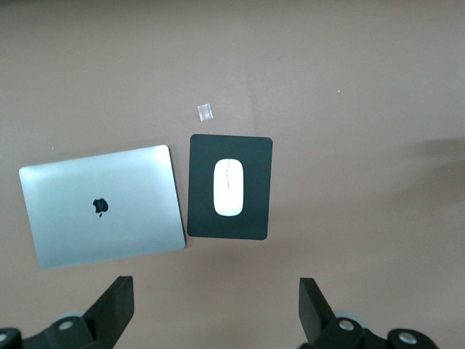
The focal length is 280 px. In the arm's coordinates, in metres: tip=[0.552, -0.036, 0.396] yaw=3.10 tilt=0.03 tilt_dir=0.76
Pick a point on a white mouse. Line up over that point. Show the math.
White mouse: pixel (227, 186)
Spot straight below the gripper: (233, 187)
Offset right in the picture ≈ -0.012 m
Offset up in the picture ≈ 0.002 m
Picture right, in the arm's axes = (cos(yaw), sin(yaw)) = (cos(3.10), sin(3.10)) = (-0.999, 0.042)
Picture up, in the arm's axes = (-sin(yaw), cos(yaw)) = (-0.042, -0.999)
Move = offset right × picture right + offset up × picture up = -0.012 × (-0.999, 0.042) + 0.002 × (-0.042, -0.999) = (0.012, -0.003) m
Target = tip + move = (0.552, -0.036) + (0.012, -0.003) = (0.564, -0.039) m
Distance to move = √(0.012² + (-0.003)²) = 0.012 m
Lined up already (within 0.02 m)? 0.012 < 0.02, so yes
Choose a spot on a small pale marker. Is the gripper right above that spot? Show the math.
Small pale marker: pixel (206, 112)
Spot straight below the gripper: (233, 187)
Offset right in the picture ≈ -0.050 m
Offset up in the picture ≈ 0.149 m
Picture right, in the arm's axes = (cos(yaw), sin(yaw)) = (cos(3.10), sin(3.10)) = (-0.999, 0.042)
Picture up, in the arm's axes = (-sin(yaw), cos(yaw)) = (-0.042, -0.999)
Move = offset right × picture right + offset up × picture up = -0.050 × (-0.999, 0.042) + 0.149 × (-0.042, -0.999) = (0.044, -0.151) m
Target = tip + move = (0.552, -0.036) + (0.044, -0.151) = (0.596, -0.187) m
Distance to move = √(0.044² + (-0.151)²) = 0.157 m
Lined up (within 0.02 m)? 0.157 ≥ 0.02, so no
